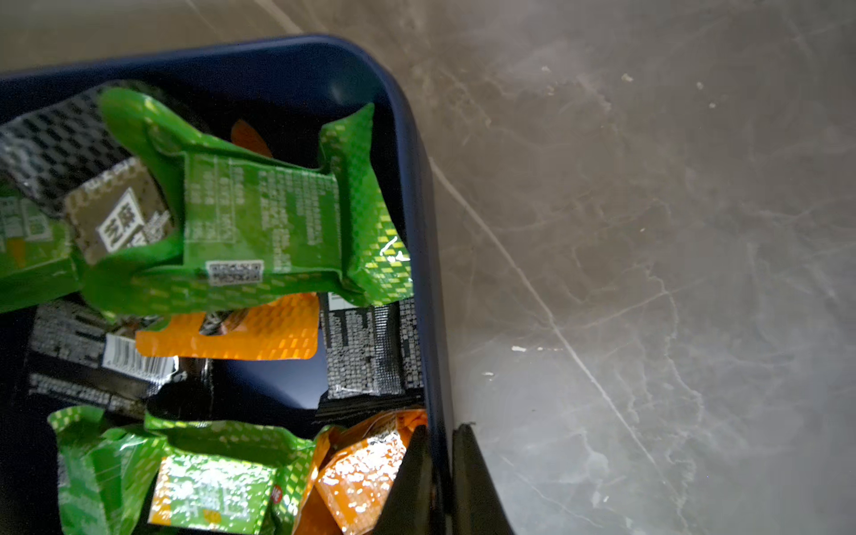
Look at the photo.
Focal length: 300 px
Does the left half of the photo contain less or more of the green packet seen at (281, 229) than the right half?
more
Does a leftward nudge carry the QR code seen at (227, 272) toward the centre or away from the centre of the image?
away from the centre
